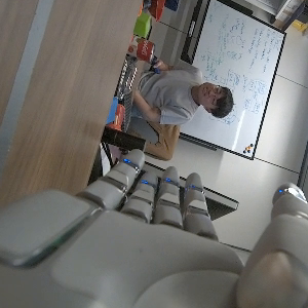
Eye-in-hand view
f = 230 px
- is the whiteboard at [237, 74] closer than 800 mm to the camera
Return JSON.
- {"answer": false}
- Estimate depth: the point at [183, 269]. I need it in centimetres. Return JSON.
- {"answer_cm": 6.1}
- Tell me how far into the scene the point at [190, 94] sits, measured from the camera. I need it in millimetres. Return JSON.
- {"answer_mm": 1546}
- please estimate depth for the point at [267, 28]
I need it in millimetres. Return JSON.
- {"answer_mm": 1962}
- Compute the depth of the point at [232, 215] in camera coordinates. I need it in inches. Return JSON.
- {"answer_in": 82.9}
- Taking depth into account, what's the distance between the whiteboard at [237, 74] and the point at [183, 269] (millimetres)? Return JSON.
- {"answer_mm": 2153}
